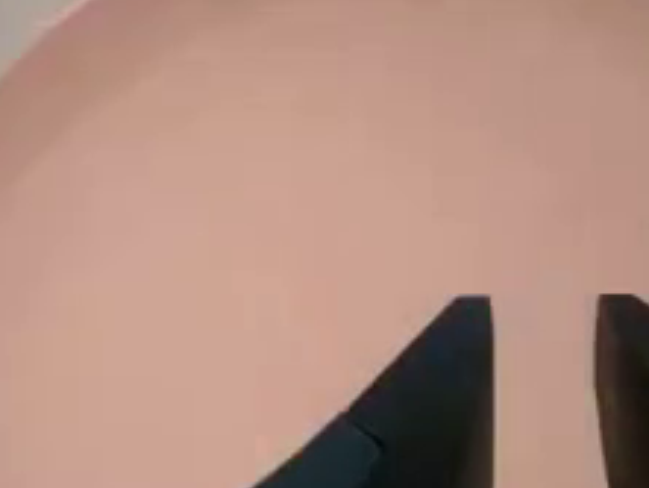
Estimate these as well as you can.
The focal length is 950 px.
Tell which is farther away: the point at column 63, row 383 or the point at column 629, row 289.
=> The point at column 63, row 383.
Of the point at column 638, row 480 and the plate at column 386, row 136, which one is farther from the camera?
=> The plate at column 386, row 136.
Distance between the point at column 638, row 480 and the plate at column 386, row 136 please
Round it.
=> 6 in.
Give the depth of the point at column 139, row 377 relative to the camera. Round it.
=> 10 in.
I want to know how far the point at column 48, row 316 is from the camera. Round it.
=> 10 in.
i need the depth for the point at column 615, row 133
Round it.
=> 9 in.
Has the point at column 233, row 16 got more than 4 in of space between it and the camera? Yes or no?
=> Yes.
